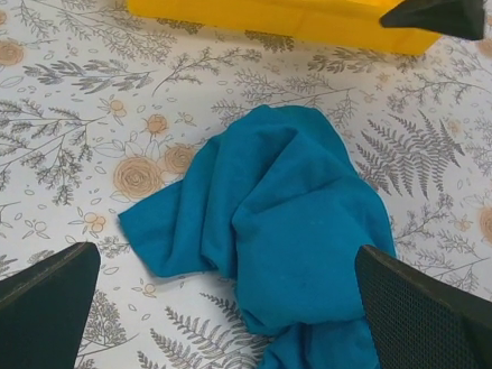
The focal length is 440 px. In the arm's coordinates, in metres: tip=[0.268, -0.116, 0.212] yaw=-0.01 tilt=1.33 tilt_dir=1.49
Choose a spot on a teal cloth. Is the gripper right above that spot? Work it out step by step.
Teal cloth: pixel (272, 209)
Spot straight below the gripper: (148, 337)
Gap right in the image ~ 0.075 m
Gap up in the image ~ 0.087 m
Image right, in the arm's axes = (cos(yaw), sin(yaw)) = (cos(-0.01), sin(-0.01)) = (1.000, -0.010)
Image up, in the arm's axes = (-sin(yaw), cos(yaw)) = (0.010, 1.000)
Move = gap right * image right + gap up * image up = 0.075 * (1.000, -0.010) + 0.087 * (0.010, 1.000) = (0.076, 0.086) m
Target = tip + move = (0.268, -0.116) + (0.076, 0.086) = (0.344, -0.030) m
Length of the move = sqrt(0.076**2 + 0.086**2) = 0.115 m
Lined up (within 0.02 m)? 0.115 >= 0.02, so no
